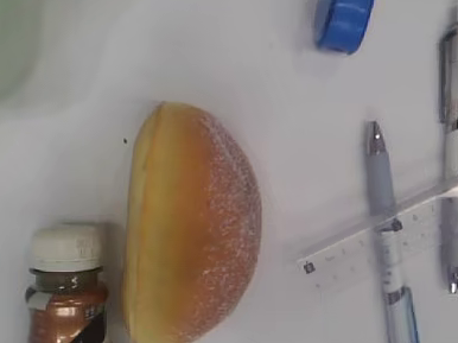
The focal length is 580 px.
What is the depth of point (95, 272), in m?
0.271
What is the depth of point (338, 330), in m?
0.319
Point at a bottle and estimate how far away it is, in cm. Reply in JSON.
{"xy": [74, 334], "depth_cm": 26.4}
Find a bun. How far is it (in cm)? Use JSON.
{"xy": [192, 227], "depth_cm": 24.4}
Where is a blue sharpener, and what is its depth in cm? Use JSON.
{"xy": [345, 16], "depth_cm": 26.1}
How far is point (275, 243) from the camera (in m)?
0.308
